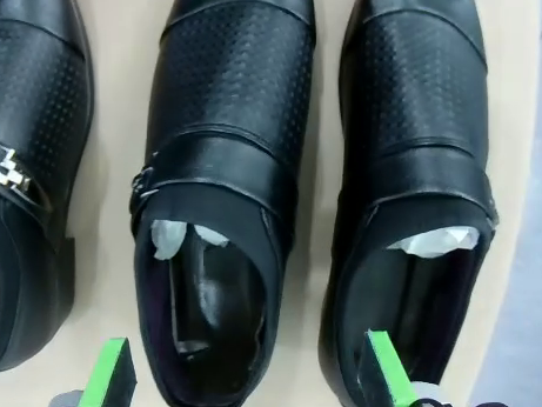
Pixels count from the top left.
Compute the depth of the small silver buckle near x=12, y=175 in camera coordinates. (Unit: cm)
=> Around 18.3 cm.
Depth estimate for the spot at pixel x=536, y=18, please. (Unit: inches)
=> Around 9.1 in.
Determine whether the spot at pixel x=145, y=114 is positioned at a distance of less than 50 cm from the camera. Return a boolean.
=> True
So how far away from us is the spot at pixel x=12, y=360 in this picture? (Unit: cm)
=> Around 20.7 cm.
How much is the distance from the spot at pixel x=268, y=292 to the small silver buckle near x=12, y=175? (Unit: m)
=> Around 0.136 m.
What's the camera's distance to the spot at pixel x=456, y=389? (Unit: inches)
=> Around 11.3 in.
